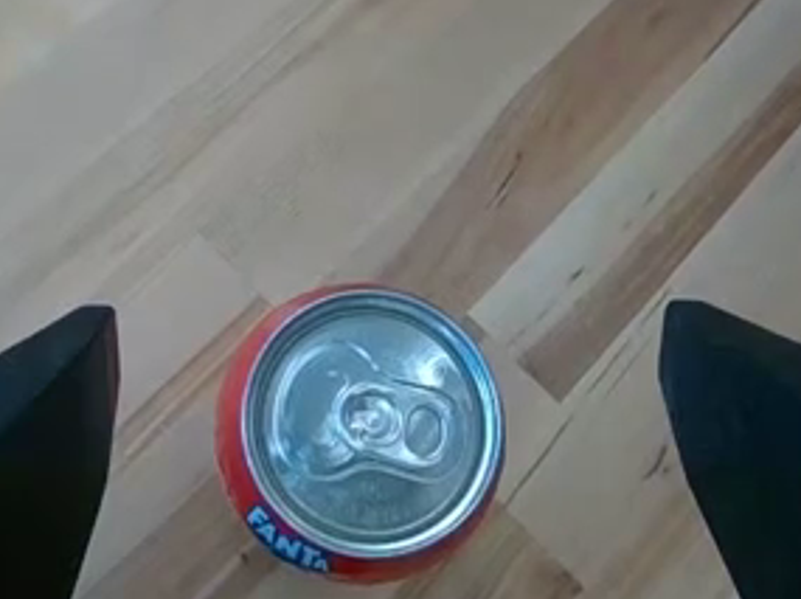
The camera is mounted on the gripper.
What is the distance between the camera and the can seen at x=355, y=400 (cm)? ~19.0 cm
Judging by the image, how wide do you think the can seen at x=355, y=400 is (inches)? ~2.4 in
